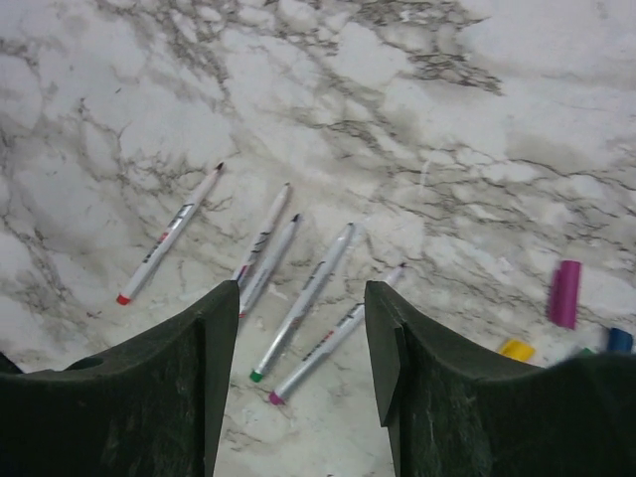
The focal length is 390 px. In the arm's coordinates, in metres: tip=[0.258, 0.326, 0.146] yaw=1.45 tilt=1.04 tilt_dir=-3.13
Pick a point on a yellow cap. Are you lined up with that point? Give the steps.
Yellow cap: at (513, 348)
Spot straight below the gripper: (347, 293)
Error right in the picture ~ 0.104 m
Error up in the picture ~ -0.036 m
Picture right, in the arm's axes = (cos(yaw), sin(yaw)) = (cos(1.45), sin(1.45)) = (0.121, 0.993)
Picture up, in the arm's axes = (-sin(yaw), cos(yaw)) = (-0.993, 0.121)
Move = error right * picture right + error up * picture up = 0.104 * (0.121, 0.993) + (-0.036) * (-0.993, 0.121) = (0.048, 0.099) m
Target = tip + move = (0.258, 0.326) + (0.048, 0.099) = (0.306, 0.425) m
Distance to move = sqrt(0.048**2 + 0.099**2) = 0.110 m
Lined up (within 0.02 m)? 0.110 >= 0.02, so no
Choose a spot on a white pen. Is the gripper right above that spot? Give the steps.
White pen: at (175, 228)
Spot straight below the gripper: (347, 293)
Error right in the picture ~ -0.130 m
Error up in the picture ~ 0.051 m
Picture right, in the arm's axes = (cos(yaw), sin(yaw)) = (cos(1.45), sin(1.45)) = (0.121, 0.993)
Picture up, in the arm's axes = (-sin(yaw), cos(yaw)) = (-0.993, 0.121)
Move = error right * picture right + error up * picture up = -0.130 * (0.121, 0.993) + 0.051 * (-0.993, 0.121) = (-0.066, -0.123) m
Target = tip + move = (0.258, 0.326) + (-0.066, -0.123) = (0.192, 0.203) m
Distance to move = sqrt((-0.066)**2 + (-0.123)**2) = 0.140 m
Lined up (within 0.02 m)? 0.140 >= 0.02, so no
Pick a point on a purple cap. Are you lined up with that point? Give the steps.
Purple cap: at (566, 278)
Spot straight below the gripper: (347, 293)
Error right in the picture ~ 0.137 m
Error up in the picture ~ 0.007 m
Picture right, in the arm's axes = (cos(yaw), sin(yaw)) = (cos(1.45), sin(1.45)) = (0.121, 0.993)
Picture up, in the arm's axes = (-sin(yaw), cos(yaw)) = (-0.993, 0.121)
Move = error right * picture right + error up * picture up = 0.137 * (0.121, 0.993) + 0.007 * (-0.993, 0.121) = (0.010, 0.137) m
Target = tip + move = (0.258, 0.326) + (0.010, 0.137) = (0.268, 0.463) m
Distance to move = sqrt(0.010**2 + 0.137**2) = 0.137 m
Lined up (within 0.02 m)? 0.137 >= 0.02, so no
